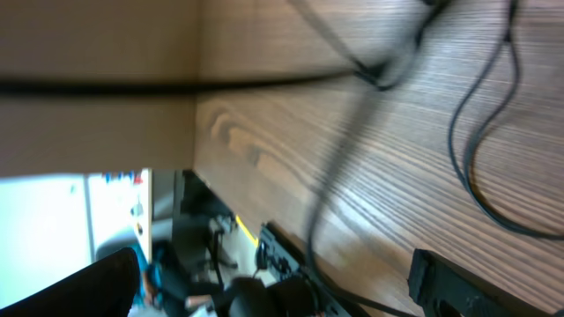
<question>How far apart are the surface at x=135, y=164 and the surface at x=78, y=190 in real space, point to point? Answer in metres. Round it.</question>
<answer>1.7 m.</answer>
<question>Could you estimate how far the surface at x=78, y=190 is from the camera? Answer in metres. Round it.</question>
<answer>2.1 m.</answer>
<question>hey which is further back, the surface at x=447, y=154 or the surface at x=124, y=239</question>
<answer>The surface at x=124, y=239.</answer>
